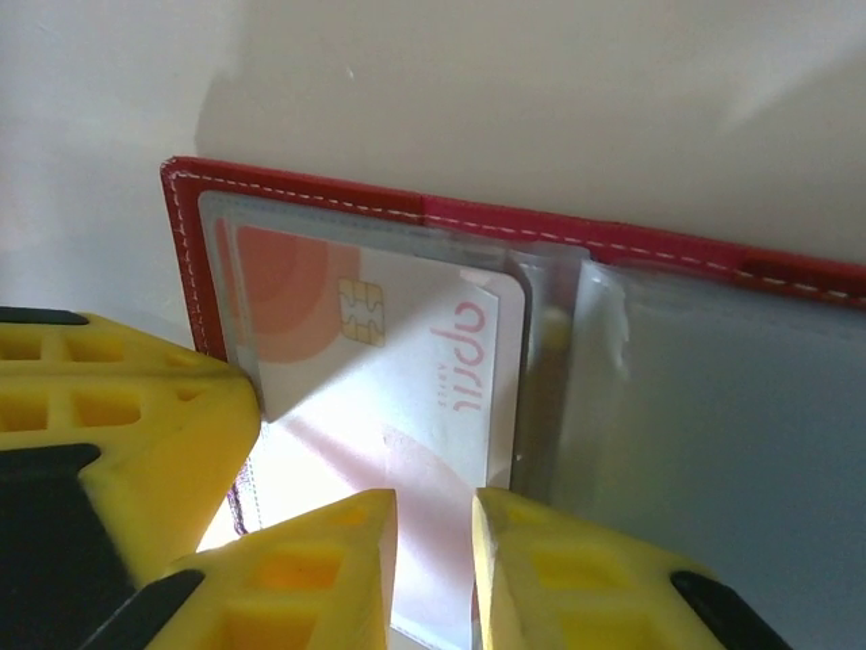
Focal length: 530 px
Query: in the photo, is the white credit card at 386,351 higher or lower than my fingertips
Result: higher
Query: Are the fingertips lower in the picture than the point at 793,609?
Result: no
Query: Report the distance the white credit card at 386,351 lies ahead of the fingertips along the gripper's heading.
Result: 1.3 cm
